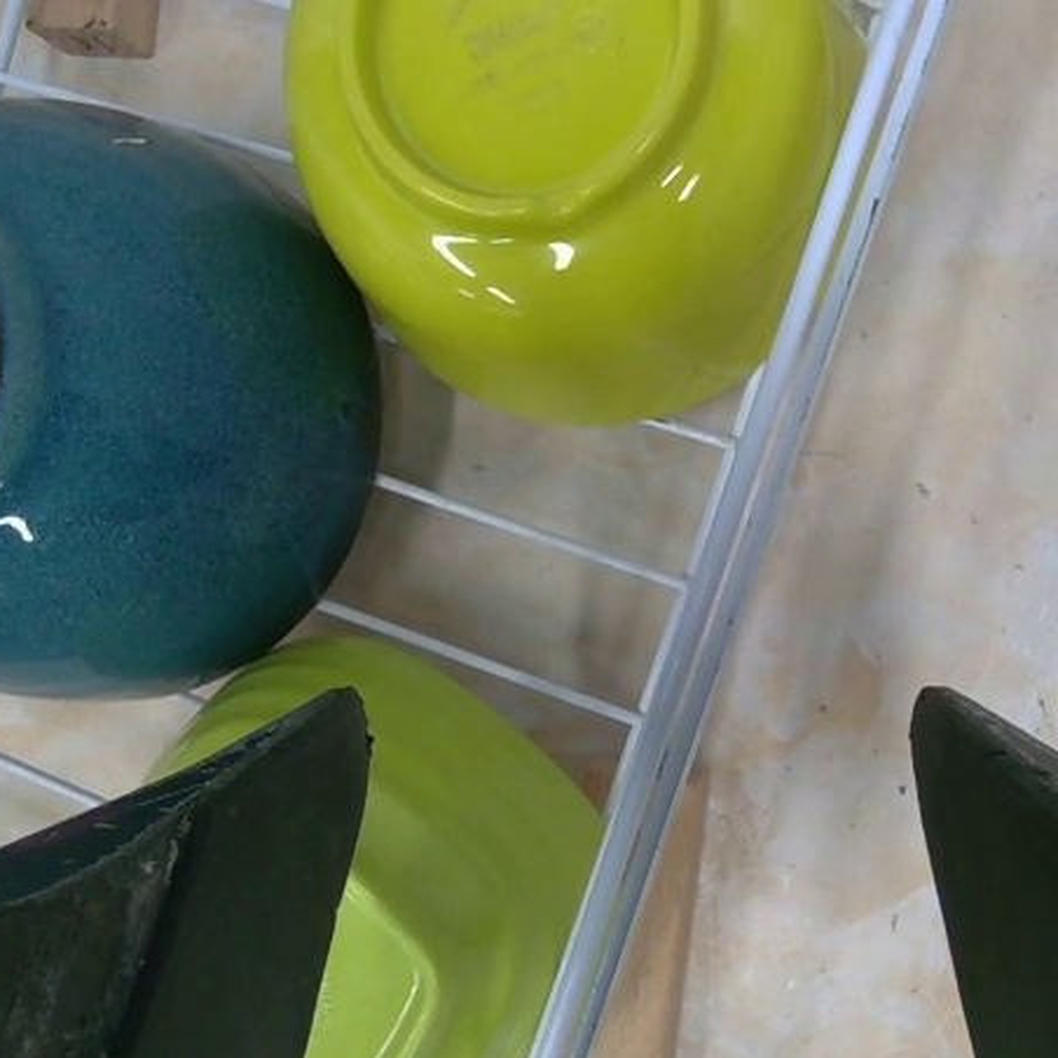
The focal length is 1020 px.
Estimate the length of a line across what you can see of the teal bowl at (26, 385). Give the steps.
Real size ≈ 10.6 cm
Edges: (26, 101), (26, 694)
Size in pixels = 694 - 101 = 593 px
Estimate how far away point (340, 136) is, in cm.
16.6
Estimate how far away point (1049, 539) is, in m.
0.215
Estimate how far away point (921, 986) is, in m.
0.221
